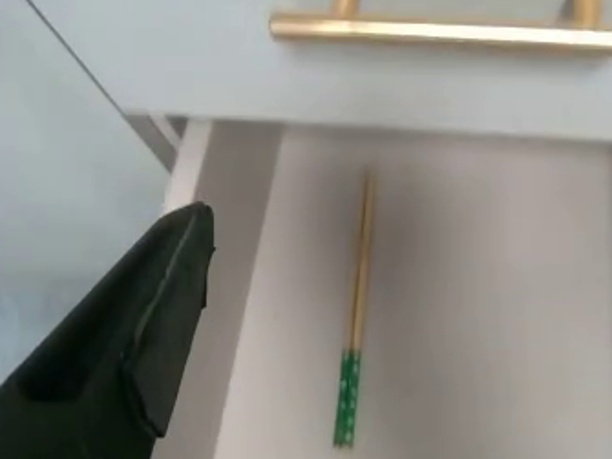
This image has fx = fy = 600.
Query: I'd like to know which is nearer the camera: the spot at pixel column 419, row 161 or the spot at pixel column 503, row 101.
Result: For the spot at pixel column 419, row 161 versus the spot at pixel column 503, row 101, closer to the camera is the spot at pixel column 503, row 101.
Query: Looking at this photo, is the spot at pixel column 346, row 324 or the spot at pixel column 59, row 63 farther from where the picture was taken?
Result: Comparing the spot at pixel column 346, row 324 with the spot at pixel column 59, row 63, the object at greater depth is the spot at pixel column 346, row 324.
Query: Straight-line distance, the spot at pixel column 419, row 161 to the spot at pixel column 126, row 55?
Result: The distance from the spot at pixel column 419, row 161 to the spot at pixel column 126, row 55 is 11.7 in.
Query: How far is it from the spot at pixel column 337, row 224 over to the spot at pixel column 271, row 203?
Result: The actual distance between the spot at pixel column 337, row 224 and the spot at pixel column 271, row 203 is close to 2.2 in.
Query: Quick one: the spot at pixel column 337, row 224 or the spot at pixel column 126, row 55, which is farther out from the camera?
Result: Between the spot at pixel column 126, row 55 and the spot at pixel column 337, row 224, the one lying at greater depth is the spot at pixel column 337, row 224.
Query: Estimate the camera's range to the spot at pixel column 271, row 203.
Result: By my estimate, the spot at pixel column 271, row 203 is 20.0 in from the camera.
